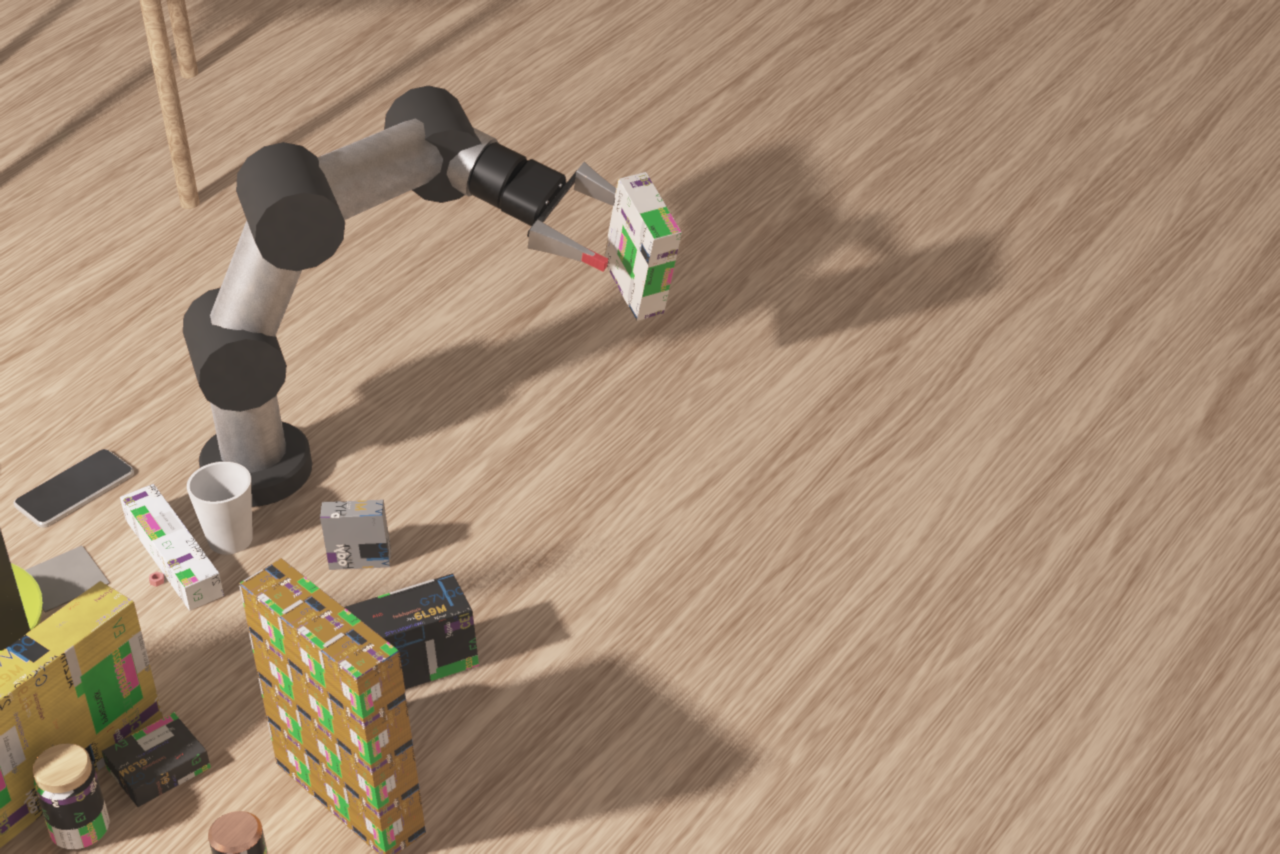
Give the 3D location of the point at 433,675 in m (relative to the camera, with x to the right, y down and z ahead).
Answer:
(-0.232, 0.279, 2.503)

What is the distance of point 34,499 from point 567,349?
2.343 ft

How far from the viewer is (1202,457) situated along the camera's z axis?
2.76 metres

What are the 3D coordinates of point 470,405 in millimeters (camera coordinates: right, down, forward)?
(-220, -28, 2888)

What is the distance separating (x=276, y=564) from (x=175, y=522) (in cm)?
45.1

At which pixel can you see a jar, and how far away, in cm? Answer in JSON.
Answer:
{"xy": [70, 796], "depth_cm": 228.2}

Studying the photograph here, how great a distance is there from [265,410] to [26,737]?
0.55m

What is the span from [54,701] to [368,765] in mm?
358

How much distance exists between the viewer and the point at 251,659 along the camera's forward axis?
254.5 cm

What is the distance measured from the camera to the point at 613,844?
2.32m

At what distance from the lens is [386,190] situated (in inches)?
105.46

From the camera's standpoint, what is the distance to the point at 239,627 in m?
2.59

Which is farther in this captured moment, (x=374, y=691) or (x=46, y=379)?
(x=46, y=379)

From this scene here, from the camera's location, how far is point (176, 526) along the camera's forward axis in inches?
105.05

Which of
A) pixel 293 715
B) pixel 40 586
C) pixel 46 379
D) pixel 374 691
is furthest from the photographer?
pixel 46 379

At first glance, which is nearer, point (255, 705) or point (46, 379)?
point (255, 705)

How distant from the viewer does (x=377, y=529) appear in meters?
2.62

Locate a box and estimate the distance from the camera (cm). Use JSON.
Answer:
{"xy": [156, 759], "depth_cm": 239.3}

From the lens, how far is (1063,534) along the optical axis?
8.720 feet
